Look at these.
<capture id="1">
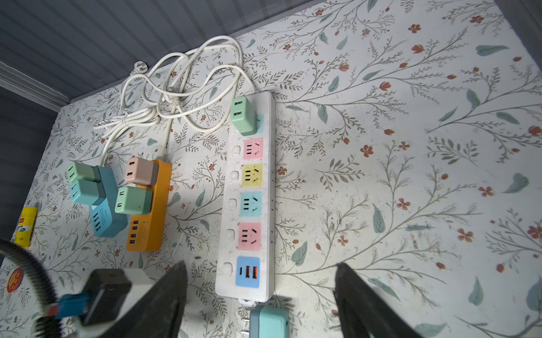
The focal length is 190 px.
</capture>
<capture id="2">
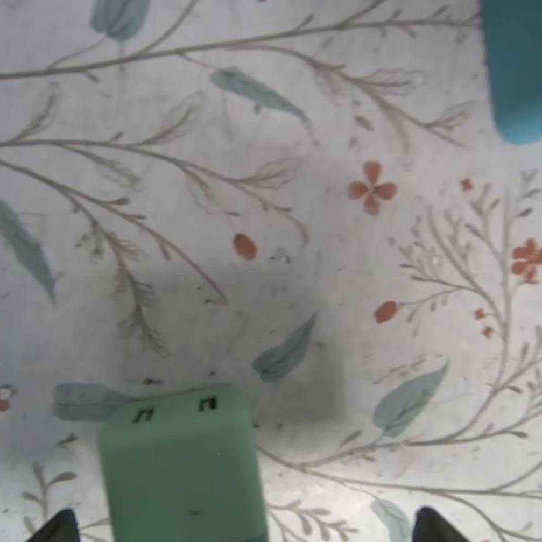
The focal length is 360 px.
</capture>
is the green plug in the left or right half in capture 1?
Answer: left
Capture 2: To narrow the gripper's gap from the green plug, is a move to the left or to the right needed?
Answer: left
